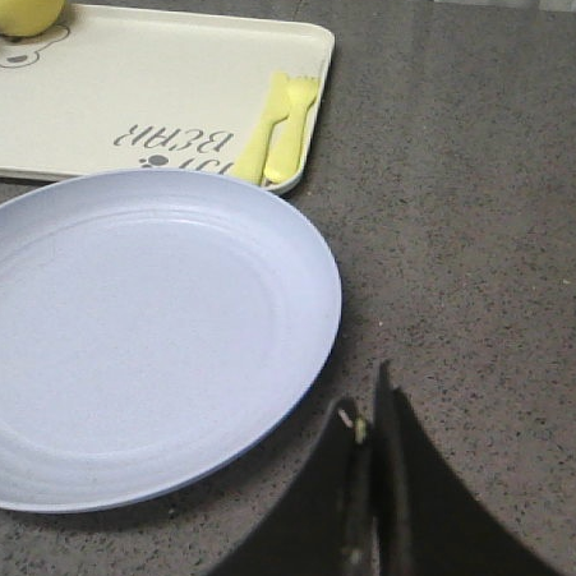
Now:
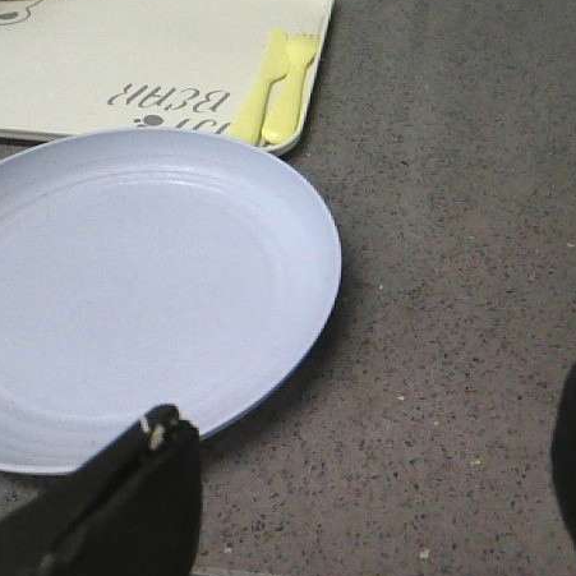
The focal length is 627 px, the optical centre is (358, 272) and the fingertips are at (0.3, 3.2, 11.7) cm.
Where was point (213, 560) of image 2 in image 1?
out of view
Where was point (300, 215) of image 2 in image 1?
[301, 252]
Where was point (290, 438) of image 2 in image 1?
[290, 475]
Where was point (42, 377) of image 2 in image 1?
[46, 414]
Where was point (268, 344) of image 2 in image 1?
[269, 381]
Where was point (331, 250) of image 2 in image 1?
[331, 287]
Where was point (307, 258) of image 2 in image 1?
[307, 295]
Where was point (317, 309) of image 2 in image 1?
[317, 346]
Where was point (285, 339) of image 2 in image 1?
[285, 377]
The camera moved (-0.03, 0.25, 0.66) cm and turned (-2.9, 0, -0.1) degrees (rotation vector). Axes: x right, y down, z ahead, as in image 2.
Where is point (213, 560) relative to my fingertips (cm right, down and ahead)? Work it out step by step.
Match in image 1: out of view, so can't triangulate
Depth by eye ≈ 25.3 cm
Right of the camera = (x − centre x) × depth / focal length = (213 − 358) × 25.3 / 627 = -5.9 cm
Down from the camera = (y − centre y) × depth / focal length = (560 − 272) × 25.3 / 627 = 11.6 cm
From the fingertips = (right, down, depth) − fingertips = (-5.9, 11.6, 25.3) − (0.3, 3.2, 11.7) = (-6.2, 8.4, 13.6) cm
Between the fingers? no
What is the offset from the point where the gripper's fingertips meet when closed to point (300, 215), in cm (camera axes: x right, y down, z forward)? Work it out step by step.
Match in image 1: (301, 252)
Lens distortion: small
With the camera's turn undone = (301, 252) rotated by (2.9, 0, 0.1) degrees = (301, 220)
Disparity in y = 220 − 215 = 5 px, too small to triangulate
Depth by eye ≈ 35.9 cm
Right of the camera = (x − centre x) × depth / focal length = (300 − 358) × 35.9 / 627 = -3.3 cm
Down from the camera = (y − centre y) × depth / focal length = (215 − 272) × 35.9 / 627 = -3.3 cm
From the fingertips = (right, down, depth) − fingertips = (-3.3, -3.3, 35.9) − (0.3, 3.2, 11.7) = (-3.6, -6.5, 24.2) cm
Between the fingers? no
